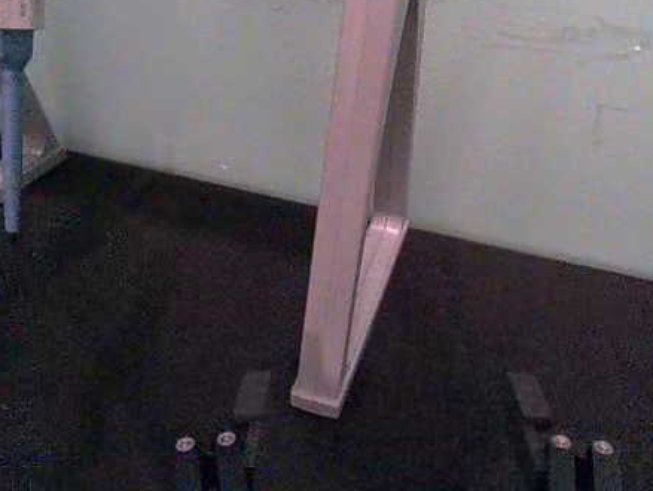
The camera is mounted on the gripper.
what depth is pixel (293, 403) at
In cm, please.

30.2 cm.

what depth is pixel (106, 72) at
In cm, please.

44.0 cm.

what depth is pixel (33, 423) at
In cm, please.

29.1 cm.

